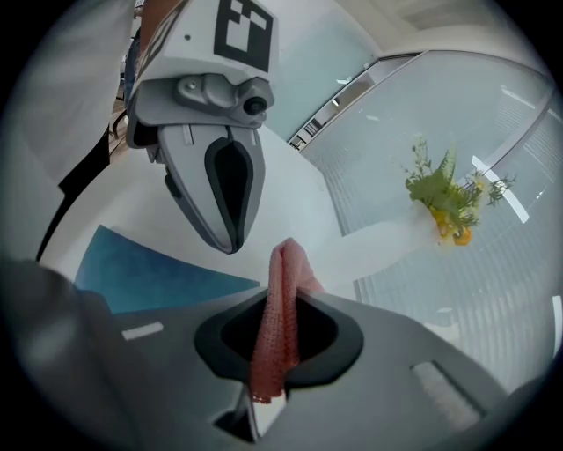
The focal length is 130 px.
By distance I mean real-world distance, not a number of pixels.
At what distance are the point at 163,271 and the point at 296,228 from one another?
0.886 feet

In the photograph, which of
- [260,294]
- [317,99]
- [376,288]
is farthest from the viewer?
[317,99]

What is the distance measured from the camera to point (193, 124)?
68 millimetres

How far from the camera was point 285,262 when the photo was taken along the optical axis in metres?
0.112

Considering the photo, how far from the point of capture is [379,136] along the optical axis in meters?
0.570

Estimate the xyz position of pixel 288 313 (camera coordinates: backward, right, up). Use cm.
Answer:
(-7.5, 0.4, -5.9)

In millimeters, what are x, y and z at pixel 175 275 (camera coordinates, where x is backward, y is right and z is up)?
(-118, -120, -61)

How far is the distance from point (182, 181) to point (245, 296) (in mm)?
85

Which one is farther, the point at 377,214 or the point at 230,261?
the point at 377,214

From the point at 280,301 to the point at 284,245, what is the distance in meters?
0.054

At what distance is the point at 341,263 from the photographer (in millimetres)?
233

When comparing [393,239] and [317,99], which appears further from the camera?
[317,99]

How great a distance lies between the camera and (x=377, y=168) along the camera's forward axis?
1.706 feet

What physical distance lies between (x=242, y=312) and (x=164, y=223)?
162 mm

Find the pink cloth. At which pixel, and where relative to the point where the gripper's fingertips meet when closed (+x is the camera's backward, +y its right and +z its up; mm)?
(284, 290), offset (13, 8, 0)

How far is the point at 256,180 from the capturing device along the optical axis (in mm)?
127

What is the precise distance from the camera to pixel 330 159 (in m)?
0.834

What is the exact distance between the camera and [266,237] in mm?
247
